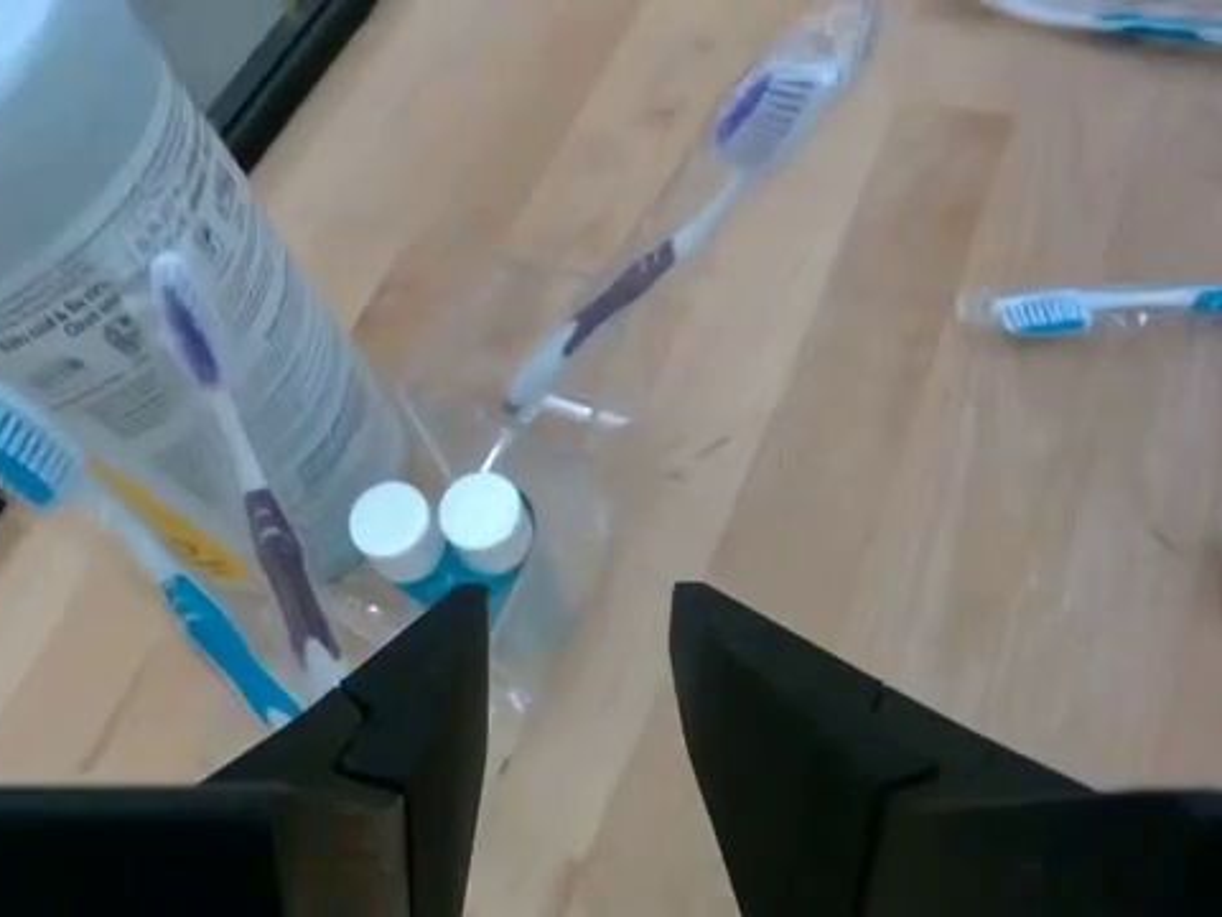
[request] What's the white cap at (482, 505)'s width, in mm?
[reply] 22 millimeters
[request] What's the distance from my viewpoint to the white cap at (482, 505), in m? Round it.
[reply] 0.22 meters
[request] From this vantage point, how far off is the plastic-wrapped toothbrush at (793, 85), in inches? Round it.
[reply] 7 inches
